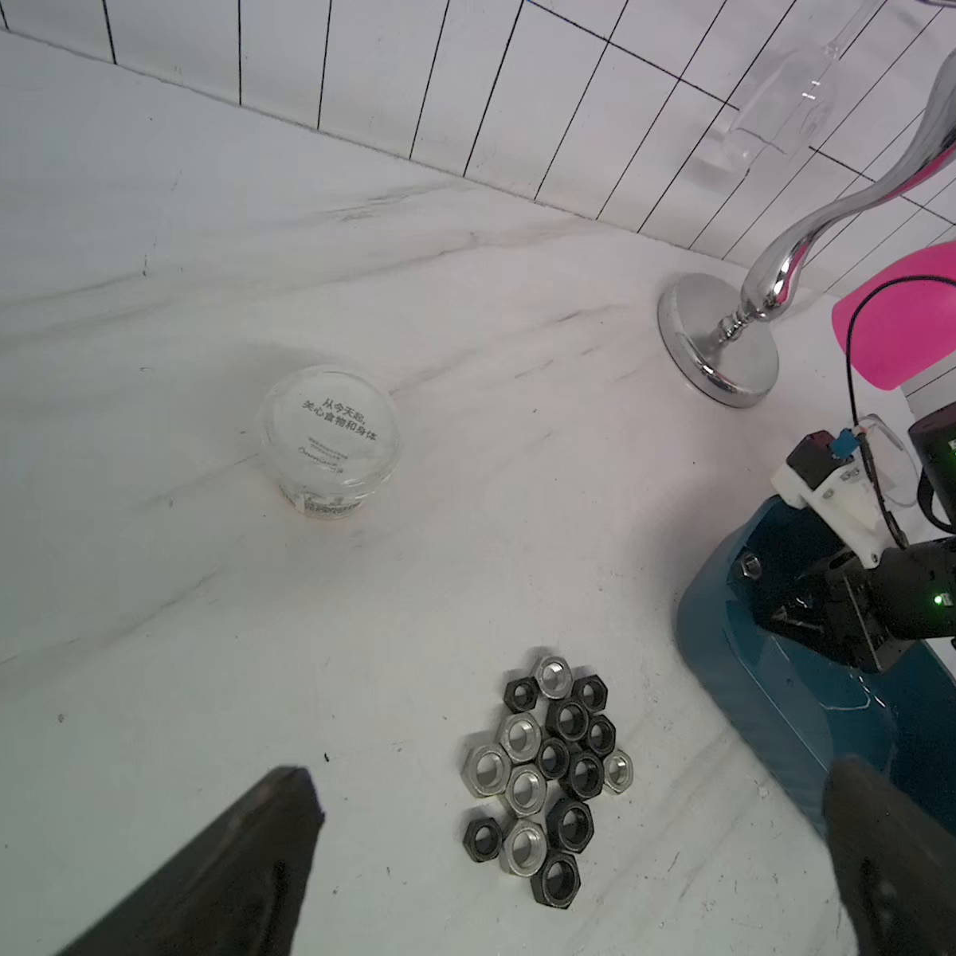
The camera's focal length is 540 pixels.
Relative to where the hand is now, is the teal storage box at (730, 679) left or right?
A: right
B: left
A
If the end effector travels 300 mm straight along where it's pointed, does it stop short of the teal storage box at (730, 679)?
A: No
B: Yes
A
